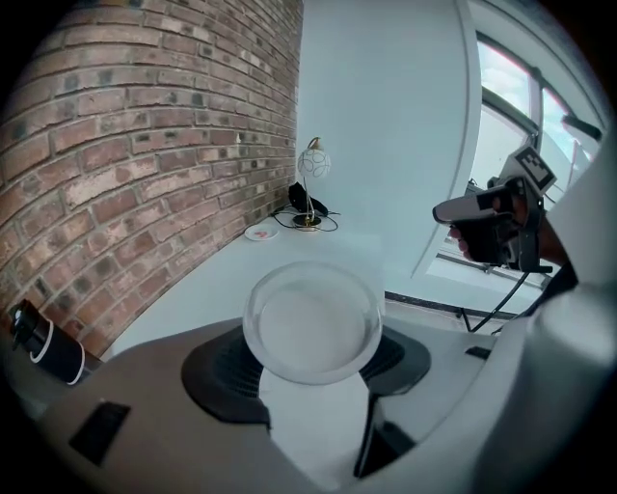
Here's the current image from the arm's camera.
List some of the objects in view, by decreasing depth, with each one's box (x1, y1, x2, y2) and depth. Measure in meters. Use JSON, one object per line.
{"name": "small white plate", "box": [244, 224, 279, 241], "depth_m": 0.639}
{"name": "table lamp", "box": [293, 137, 331, 228], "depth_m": 0.489}

